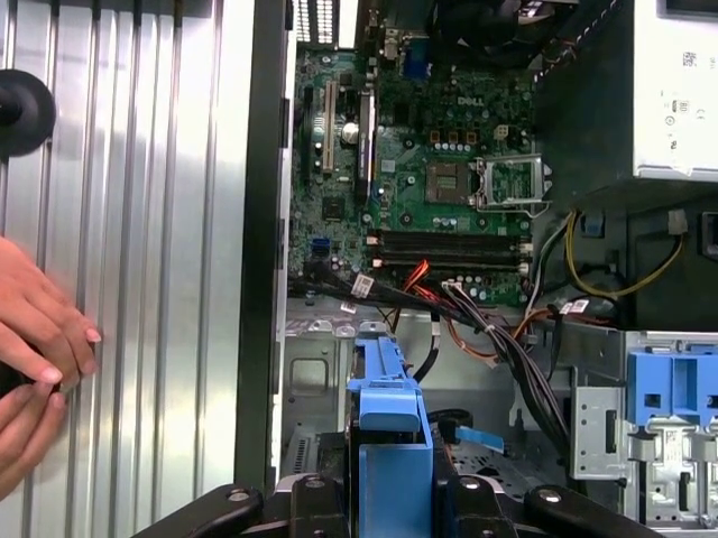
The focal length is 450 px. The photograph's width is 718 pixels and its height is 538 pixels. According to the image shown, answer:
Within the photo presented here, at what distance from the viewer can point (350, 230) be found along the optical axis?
1.407 ft

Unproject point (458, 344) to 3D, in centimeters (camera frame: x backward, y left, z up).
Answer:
(-42.6, -9.7, -6.8)

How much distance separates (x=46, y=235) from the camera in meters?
0.43

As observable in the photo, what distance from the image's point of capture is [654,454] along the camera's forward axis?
0.947 ft

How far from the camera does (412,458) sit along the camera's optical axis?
12.1 cm

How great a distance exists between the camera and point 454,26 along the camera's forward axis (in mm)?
346

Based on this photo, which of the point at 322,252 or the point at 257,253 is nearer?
the point at 257,253

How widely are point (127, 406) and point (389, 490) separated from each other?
39.1 centimetres

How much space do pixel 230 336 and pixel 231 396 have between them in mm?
58

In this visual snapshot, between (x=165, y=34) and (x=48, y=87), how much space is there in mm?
126

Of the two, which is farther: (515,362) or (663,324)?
(663,324)

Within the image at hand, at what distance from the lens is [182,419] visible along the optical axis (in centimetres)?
43.0

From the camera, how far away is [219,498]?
4.03 inches

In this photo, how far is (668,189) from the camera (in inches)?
13.20

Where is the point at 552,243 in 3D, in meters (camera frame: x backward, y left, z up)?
(-0.434, -0.191, 0.029)

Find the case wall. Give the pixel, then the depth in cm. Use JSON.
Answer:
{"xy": [264, 280], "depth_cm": 26.7}

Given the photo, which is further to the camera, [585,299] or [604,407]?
[585,299]

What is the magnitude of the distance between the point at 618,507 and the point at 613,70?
0.31 metres
